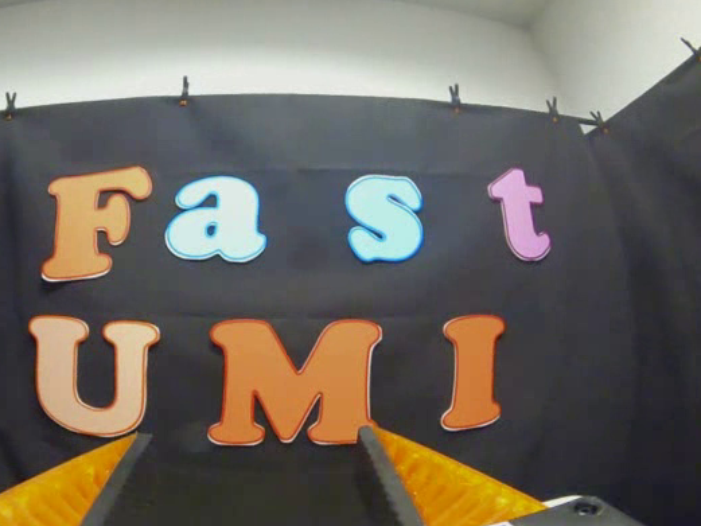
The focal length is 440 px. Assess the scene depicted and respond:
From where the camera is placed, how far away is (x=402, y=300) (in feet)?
2.73

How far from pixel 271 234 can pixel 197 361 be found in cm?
31.1

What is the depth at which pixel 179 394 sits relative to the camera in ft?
2.39

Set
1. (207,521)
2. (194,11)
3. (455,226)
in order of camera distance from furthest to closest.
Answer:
1. (194,11)
2. (455,226)
3. (207,521)

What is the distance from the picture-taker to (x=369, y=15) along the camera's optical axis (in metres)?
1.93

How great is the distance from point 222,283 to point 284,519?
0.56 m

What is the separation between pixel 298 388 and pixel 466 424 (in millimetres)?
358

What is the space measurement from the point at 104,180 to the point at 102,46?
4.055ft

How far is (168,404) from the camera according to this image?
719mm

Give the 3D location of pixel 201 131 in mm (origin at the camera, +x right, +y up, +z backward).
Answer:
(-310, 323, -841)

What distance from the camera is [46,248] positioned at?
709mm

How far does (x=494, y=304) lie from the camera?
2.887 ft

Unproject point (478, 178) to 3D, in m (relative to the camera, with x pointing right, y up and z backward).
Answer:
(0.298, 0.209, -0.935)

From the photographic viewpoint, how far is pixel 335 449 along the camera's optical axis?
2.521 feet

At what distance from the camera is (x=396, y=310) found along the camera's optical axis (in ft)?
2.71

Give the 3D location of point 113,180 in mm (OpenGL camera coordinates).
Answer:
(-480, 192, -771)

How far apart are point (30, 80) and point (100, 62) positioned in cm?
33.0

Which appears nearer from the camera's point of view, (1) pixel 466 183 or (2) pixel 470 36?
(1) pixel 466 183

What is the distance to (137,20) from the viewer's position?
1.50m

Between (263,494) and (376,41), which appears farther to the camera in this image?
(376,41)

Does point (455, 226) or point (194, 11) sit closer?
point (455, 226)

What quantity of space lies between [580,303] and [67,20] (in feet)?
7.64

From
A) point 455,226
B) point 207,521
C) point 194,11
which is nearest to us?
point 207,521
